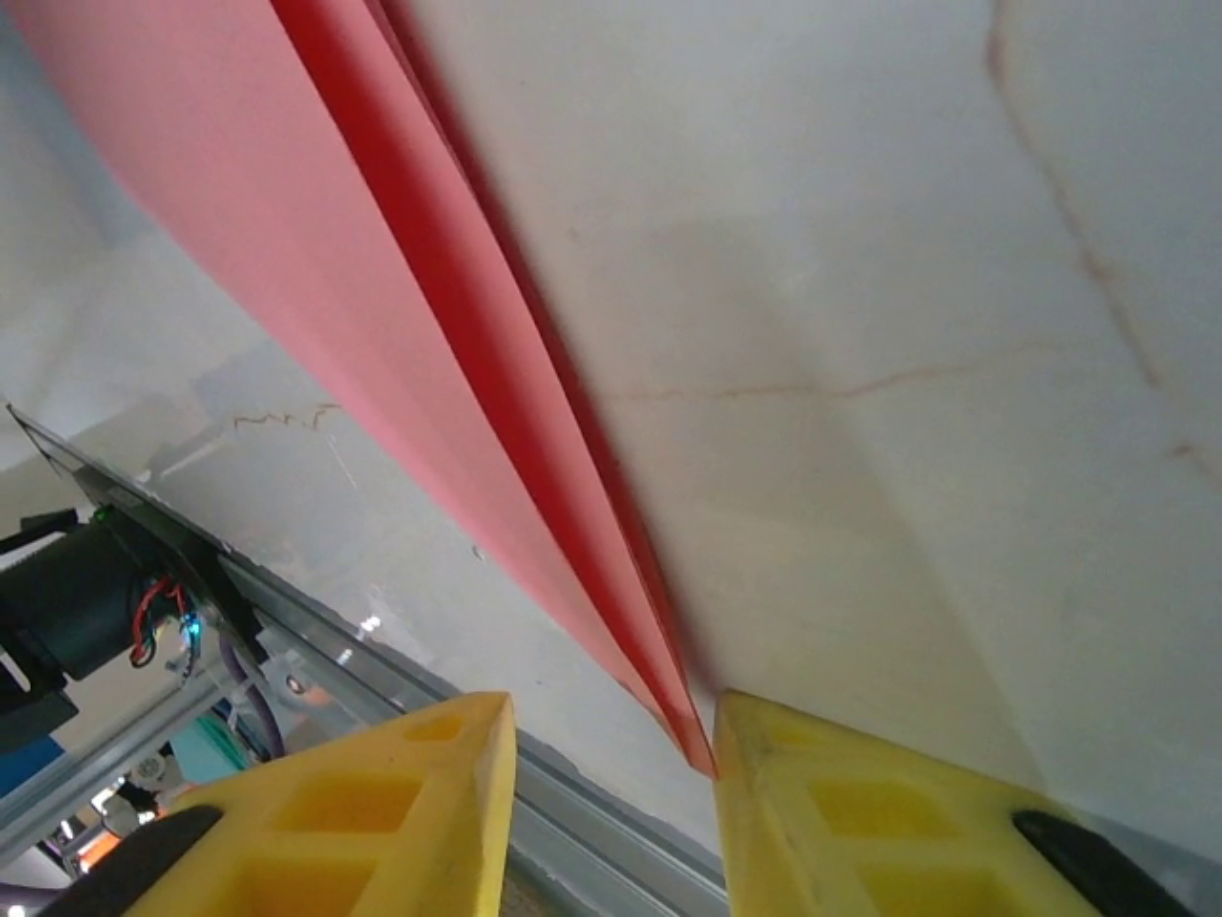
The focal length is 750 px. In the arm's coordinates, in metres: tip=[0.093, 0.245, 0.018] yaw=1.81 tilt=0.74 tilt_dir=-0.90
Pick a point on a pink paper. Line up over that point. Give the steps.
Pink paper: at (277, 138)
Spot straight below the gripper: (643, 698)
Offset right in the picture ≈ -0.058 m
Offset up in the picture ≈ 0.057 m
Picture right, in the arm's axes = (cos(yaw), sin(yaw)) = (cos(1.81), sin(1.81)) = (-0.237, 0.972)
Picture up, in the arm's axes = (-sin(yaw), cos(yaw)) = (-0.972, -0.237)
Move = offset right × picture right + offset up × picture up = -0.058 × (-0.237, 0.972) + 0.057 × (-0.972, -0.237) = (-0.042, -0.070) m
Goal = tip + move = (0.093, 0.245) + (-0.042, -0.070) = (0.051, 0.175) m
Distance to move = √((-0.042)² + (-0.070)²) = 0.082 m
Already lined up (within 0.02 m)? 0.082 ≥ 0.02, so no
